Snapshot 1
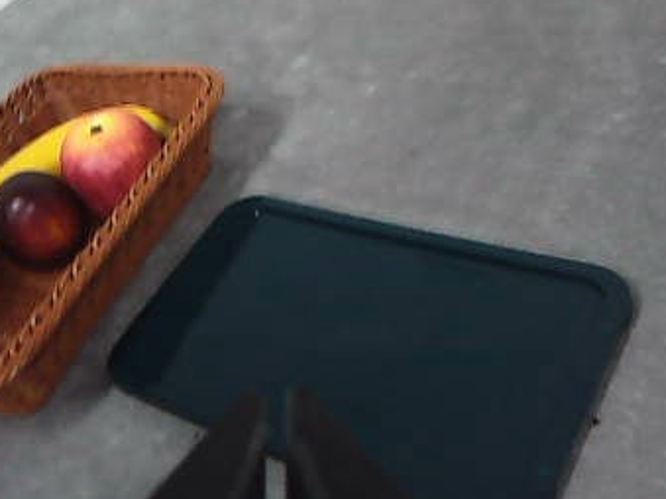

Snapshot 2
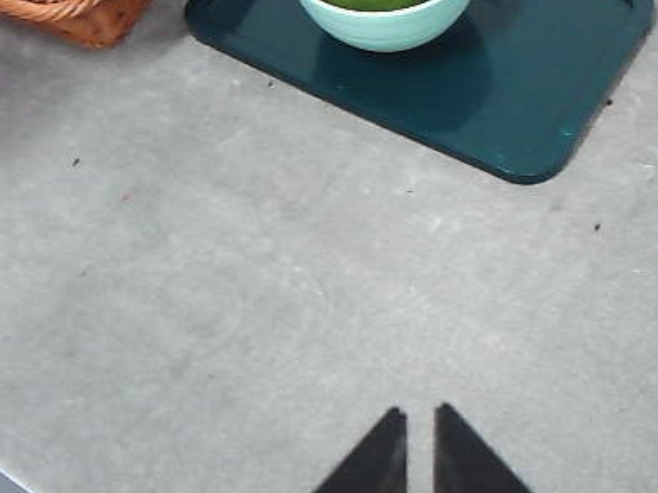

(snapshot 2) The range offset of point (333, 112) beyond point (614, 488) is 13.1 centimetres.
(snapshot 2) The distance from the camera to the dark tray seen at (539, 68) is 44.9 centimetres.
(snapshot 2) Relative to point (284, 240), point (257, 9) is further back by 8.8 centimetres.
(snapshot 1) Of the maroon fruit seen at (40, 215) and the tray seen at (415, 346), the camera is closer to the tray.
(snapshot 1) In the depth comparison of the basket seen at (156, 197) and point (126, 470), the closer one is point (126, 470).
